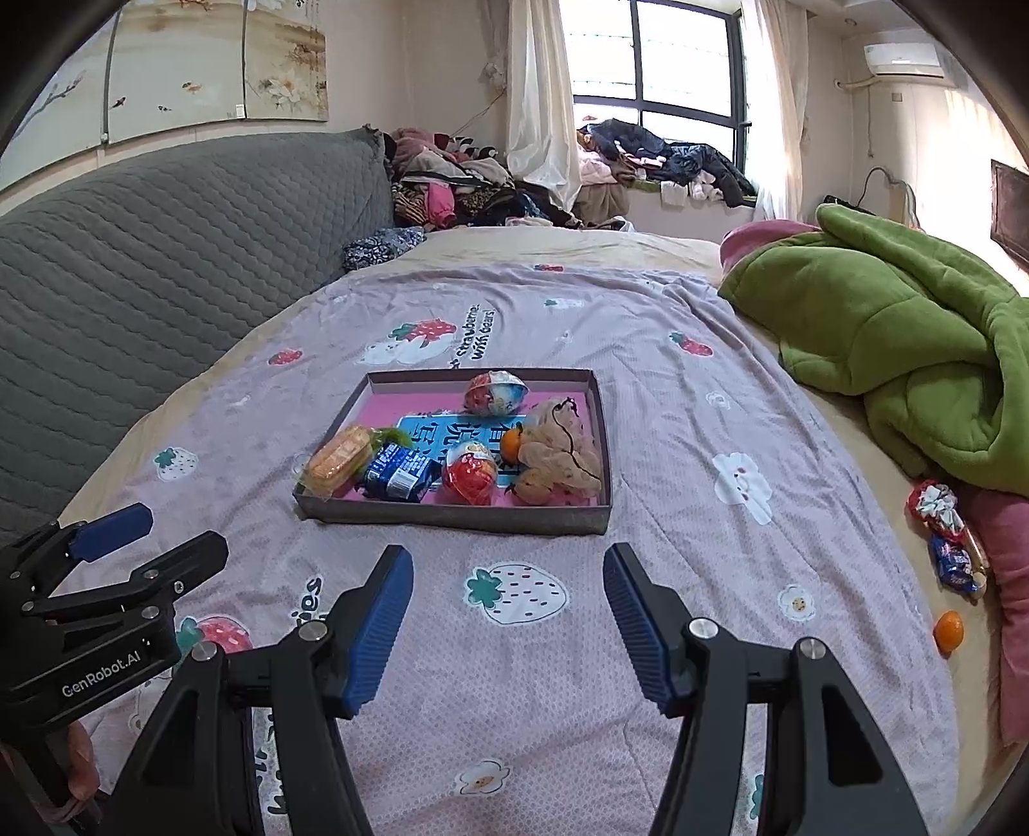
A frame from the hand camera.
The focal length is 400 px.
> How much distance lies between the tray at pixel [419, 402] and the blue snack pack at pixel [398, 474], point to point (m)?
Roughly 0.169 metres.
> Figure out whether the tray at pixel [419, 402] or the grey quilted headboard at pixel [209, 265] is nearer the camera.
The tray.
> Set the gripper width for the blue snack pack at pixel [398, 474]: how wide is it (m)?
Roughly 0.060 metres.
